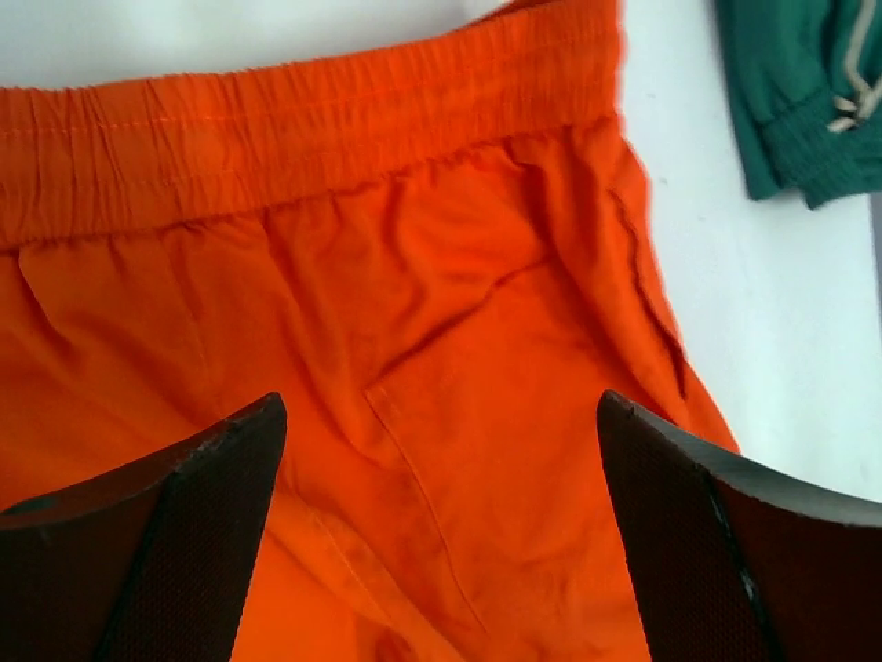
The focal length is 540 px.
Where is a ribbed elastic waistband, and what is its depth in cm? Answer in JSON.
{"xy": [155, 152], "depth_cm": 19.3}
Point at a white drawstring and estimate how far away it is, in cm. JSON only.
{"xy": [859, 109], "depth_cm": 39.7}
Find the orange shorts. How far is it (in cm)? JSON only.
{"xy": [393, 237], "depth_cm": 24.6}
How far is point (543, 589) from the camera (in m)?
0.305
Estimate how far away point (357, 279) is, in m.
0.239
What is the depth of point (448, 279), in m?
0.263
